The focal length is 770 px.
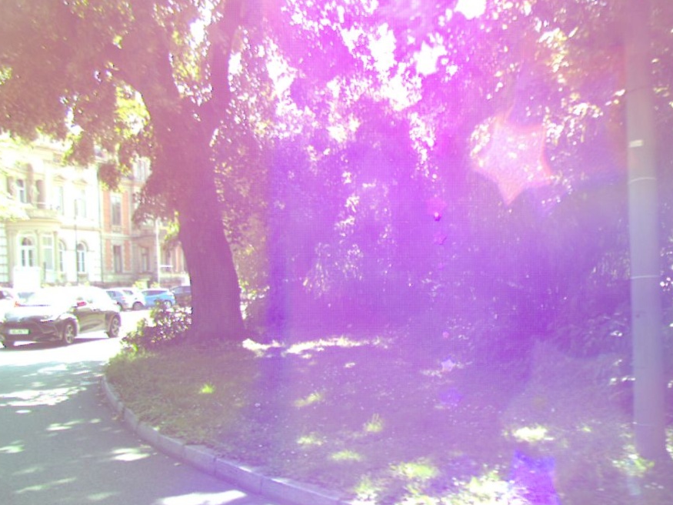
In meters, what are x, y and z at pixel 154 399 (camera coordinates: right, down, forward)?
(-2.17, 1.73, 9.56)

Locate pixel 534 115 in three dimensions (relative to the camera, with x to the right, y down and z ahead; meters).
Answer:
(2.08, -1.39, 7.90)

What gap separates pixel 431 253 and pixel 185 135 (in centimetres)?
477

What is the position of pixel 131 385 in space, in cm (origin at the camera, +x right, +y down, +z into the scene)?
(-285, 182, 1120)

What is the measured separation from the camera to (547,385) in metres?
8.88

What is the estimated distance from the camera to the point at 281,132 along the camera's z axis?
72.2ft

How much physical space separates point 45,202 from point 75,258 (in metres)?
5.64

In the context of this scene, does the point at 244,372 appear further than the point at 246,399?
Yes

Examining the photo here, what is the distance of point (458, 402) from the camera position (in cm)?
806

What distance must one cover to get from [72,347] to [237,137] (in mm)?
8775

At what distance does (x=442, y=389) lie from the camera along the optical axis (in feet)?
29.7

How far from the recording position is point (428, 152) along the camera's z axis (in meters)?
14.5

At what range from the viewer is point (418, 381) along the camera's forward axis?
31.9 feet

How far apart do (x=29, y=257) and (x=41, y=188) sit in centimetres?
513

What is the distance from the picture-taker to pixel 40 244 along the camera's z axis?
5781cm

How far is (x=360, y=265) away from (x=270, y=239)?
5855mm

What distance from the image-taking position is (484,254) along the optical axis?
12.9 m

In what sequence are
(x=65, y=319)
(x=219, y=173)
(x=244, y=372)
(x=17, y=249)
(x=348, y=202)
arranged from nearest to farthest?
(x=244, y=372) < (x=219, y=173) < (x=348, y=202) < (x=65, y=319) < (x=17, y=249)

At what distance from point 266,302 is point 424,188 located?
8.04m

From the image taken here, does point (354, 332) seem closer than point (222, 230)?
No

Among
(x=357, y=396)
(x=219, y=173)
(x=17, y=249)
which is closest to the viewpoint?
(x=357, y=396)

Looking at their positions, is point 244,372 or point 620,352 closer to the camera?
point 620,352

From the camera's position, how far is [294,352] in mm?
13972
